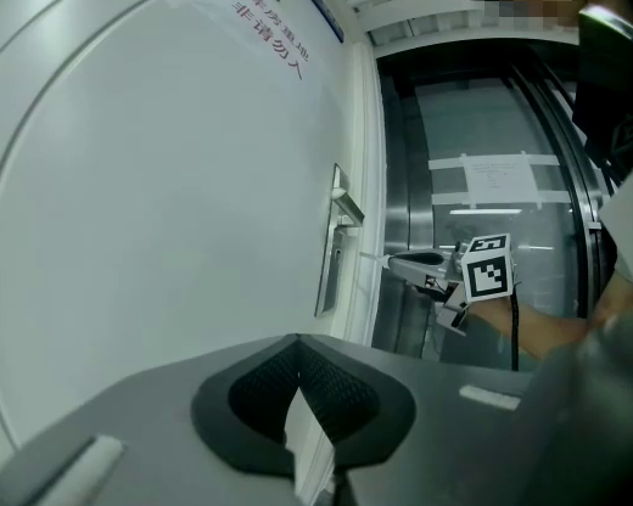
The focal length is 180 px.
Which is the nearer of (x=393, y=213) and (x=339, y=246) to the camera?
(x=339, y=246)

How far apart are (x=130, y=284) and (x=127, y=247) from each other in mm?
31

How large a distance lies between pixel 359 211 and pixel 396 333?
0.493 metres

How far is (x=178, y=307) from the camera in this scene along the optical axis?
0.143 m

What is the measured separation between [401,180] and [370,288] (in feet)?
1.598

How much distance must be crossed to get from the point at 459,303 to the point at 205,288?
0.328m

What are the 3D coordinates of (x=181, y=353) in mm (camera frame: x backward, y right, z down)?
(-143, -132, 103)

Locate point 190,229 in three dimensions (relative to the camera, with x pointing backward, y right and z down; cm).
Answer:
(-15.1, -12.0, -2.2)

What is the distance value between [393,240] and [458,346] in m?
0.491

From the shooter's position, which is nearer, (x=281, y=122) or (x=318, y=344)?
(x=318, y=344)

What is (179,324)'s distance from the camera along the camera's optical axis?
0.471 feet

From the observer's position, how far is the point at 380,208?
0.503 meters

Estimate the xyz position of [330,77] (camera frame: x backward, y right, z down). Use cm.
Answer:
(-36.1, 4.7, -45.2)

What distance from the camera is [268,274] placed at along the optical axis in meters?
0.242

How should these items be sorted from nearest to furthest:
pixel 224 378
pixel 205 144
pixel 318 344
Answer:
pixel 224 378
pixel 318 344
pixel 205 144

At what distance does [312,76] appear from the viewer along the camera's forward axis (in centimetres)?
29.6

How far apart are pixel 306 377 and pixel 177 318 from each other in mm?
135

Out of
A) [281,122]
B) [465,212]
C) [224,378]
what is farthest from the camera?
[465,212]

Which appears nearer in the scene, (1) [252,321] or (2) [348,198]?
(1) [252,321]

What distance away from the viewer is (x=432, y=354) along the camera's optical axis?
624 millimetres

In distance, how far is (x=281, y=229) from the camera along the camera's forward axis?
0.852 feet

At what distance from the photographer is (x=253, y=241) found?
218 millimetres

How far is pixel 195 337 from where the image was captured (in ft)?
0.515
